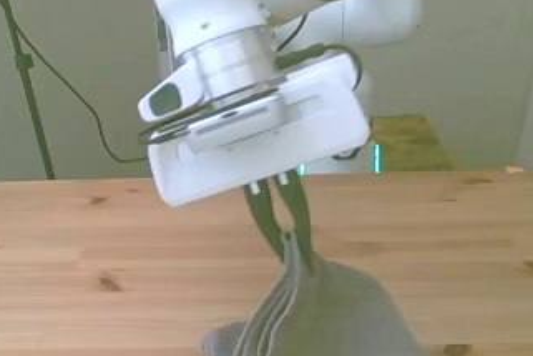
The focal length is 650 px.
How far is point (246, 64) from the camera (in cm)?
54.4
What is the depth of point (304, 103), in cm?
56.7
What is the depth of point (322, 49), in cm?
56.4
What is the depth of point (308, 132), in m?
0.569
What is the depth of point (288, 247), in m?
0.608
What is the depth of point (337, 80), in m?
0.555
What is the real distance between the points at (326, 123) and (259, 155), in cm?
6.5
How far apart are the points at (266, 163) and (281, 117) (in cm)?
4.3
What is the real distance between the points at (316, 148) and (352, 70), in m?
0.074
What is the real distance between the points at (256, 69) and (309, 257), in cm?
17.6
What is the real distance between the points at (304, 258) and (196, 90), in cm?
18.1
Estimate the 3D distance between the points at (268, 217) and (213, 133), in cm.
9.0
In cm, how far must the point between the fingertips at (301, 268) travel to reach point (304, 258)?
1.8
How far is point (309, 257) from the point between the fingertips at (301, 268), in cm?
2.0
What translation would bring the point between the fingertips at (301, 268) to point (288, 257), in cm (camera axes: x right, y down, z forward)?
-1.3, -1.2, -1.2
